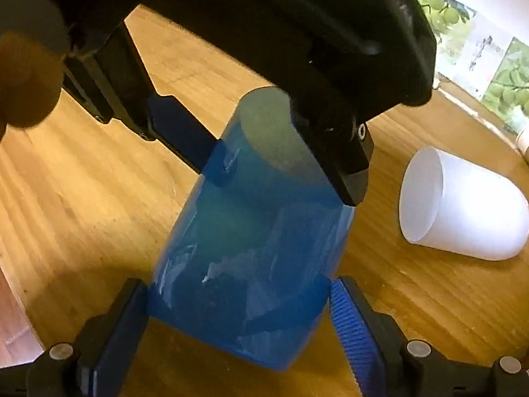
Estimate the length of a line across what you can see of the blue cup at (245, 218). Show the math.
True span: about 6.3 cm
Edge pixels: (191, 191), (337, 264)
Span in pixels = sqrt((337 - 191)^2 + (264 - 191)^2) = 163 px
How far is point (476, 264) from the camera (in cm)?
20.0
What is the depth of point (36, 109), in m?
0.06
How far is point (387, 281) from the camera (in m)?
0.19
